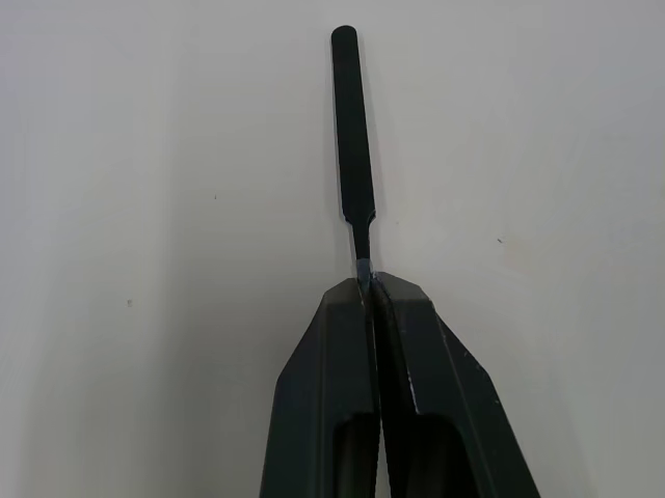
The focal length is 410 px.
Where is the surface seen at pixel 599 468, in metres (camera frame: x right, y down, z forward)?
(0.061, 0.051, 0.092)

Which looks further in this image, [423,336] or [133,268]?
[133,268]

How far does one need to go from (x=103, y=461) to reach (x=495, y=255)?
0.11 m

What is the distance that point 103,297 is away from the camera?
0.11 m

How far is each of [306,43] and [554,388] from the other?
5.11 inches

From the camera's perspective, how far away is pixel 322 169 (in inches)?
4.75

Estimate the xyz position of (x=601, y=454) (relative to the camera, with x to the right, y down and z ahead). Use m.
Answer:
(0.063, 0.048, 0.094)

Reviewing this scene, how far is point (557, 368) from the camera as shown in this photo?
10.1 cm

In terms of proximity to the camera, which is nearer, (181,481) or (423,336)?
(423,336)

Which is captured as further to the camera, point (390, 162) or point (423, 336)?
point (390, 162)

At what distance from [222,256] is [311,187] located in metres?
0.03

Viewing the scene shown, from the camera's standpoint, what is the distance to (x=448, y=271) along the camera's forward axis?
0.11m

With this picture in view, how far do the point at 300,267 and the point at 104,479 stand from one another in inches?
2.60

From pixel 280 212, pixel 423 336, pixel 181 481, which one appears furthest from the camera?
pixel 280 212

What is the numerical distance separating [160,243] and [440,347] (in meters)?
0.08

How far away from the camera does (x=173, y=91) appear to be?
13.5 centimetres

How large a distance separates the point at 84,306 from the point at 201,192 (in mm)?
44

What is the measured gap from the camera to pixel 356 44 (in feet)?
0.43

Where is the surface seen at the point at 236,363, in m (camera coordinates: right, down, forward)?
(-0.024, 0.028, 0.100)

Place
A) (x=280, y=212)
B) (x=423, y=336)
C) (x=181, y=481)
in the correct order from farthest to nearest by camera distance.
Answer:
(x=280, y=212)
(x=181, y=481)
(x=423, y=336)

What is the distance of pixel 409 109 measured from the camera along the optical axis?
0.427ft

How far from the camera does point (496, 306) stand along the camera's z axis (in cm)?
10.7

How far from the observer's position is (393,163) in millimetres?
122
